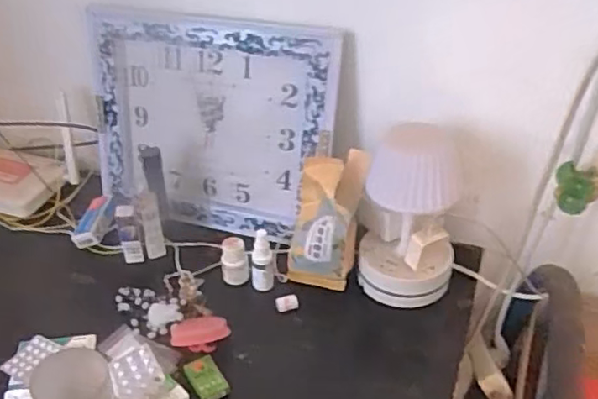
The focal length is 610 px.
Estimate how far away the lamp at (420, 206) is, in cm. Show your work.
Opposite edges: (419, 123), (400, 309)
Physical size ≈ 24.8 cm
Size in pixels = √((419 − 400)² + (309 − 123)²) = 187 px
Depth = focal length × physical size ÷ size in pixels = 610 × 24.8 ÷ 187 = 80.9 cm
